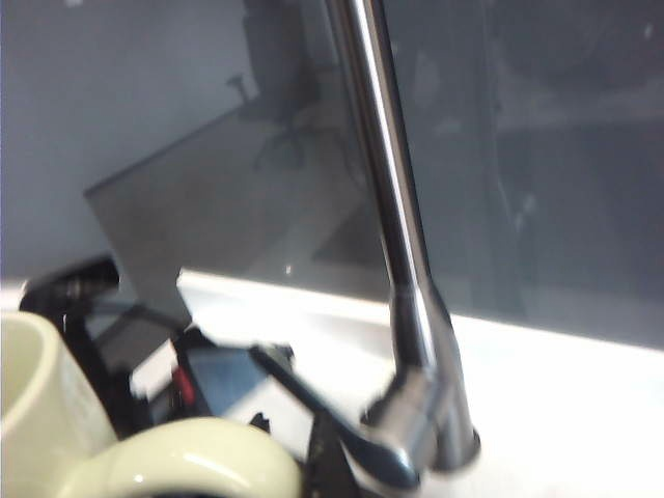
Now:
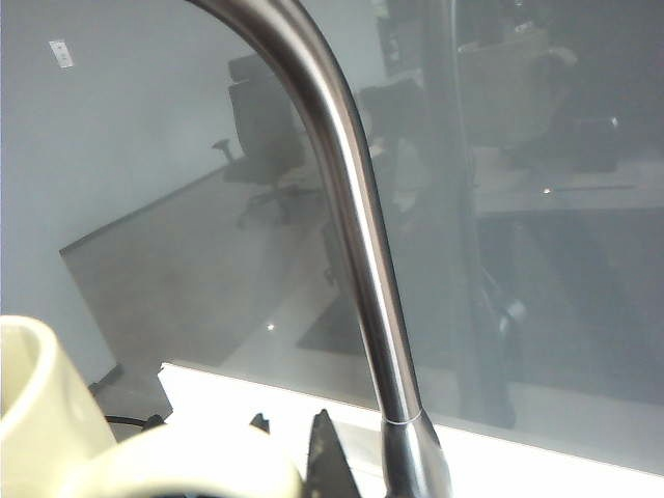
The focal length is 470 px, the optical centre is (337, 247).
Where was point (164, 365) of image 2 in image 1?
[182, 271]
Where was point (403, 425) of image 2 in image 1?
[411, 292]
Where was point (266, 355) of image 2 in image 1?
[280, 255]
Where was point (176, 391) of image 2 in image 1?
[196, 296]
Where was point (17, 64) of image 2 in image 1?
out of view
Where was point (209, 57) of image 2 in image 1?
out of view
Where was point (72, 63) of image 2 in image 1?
out of view
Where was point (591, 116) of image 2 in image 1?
out of view
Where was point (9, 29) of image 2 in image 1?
out of view
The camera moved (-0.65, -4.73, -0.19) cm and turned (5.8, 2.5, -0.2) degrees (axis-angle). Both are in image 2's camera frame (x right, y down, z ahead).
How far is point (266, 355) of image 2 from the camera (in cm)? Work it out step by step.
Match in image 1: (280, 255)
Lens distortion: small
With the camera's turn undone = (280, 255) rotated by (-5.8, -2.5, 0.2) degrees = (258, 303)
Parallax in y = 303 - 355 = -52 px
Pixels from centre = 303 - 247 = 56 px
Depth = (focal length * move down - pixels from centre * move ahead) / parallax = (470 * (-4.73) - 56 * (-0.19)) / (-52) = (-2223.1 - (-10.64)) / (-52) = -2212.46 / (-52) = 42.5 cm
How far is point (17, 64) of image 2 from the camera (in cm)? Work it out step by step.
Match in image 1: out of view, so can't triangulate
Estimated depth: about 40.7 cm
